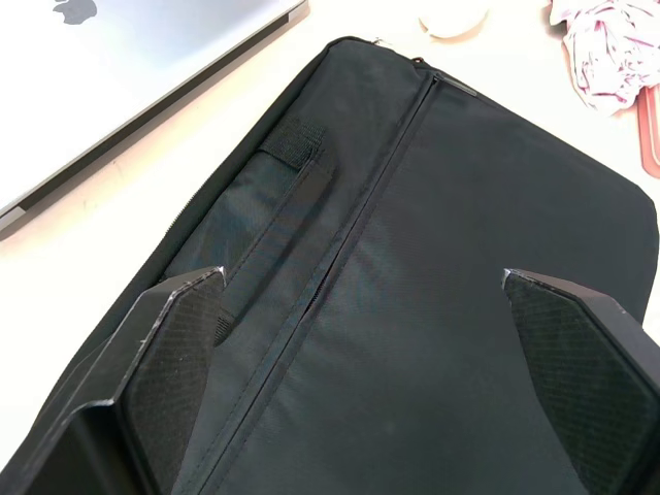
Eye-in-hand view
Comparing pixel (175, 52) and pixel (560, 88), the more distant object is pixel (560, 88).
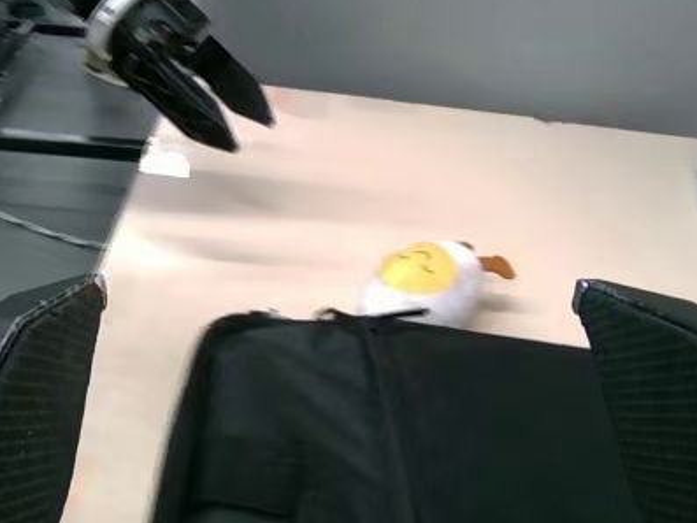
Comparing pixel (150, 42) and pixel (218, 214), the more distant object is pixel (218, 214).
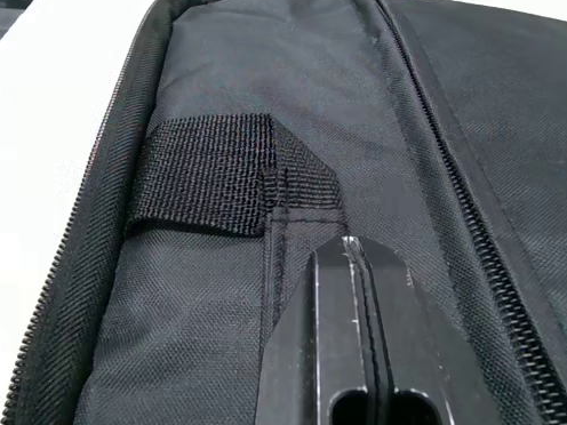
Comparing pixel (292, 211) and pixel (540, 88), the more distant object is pixel (540, 88).
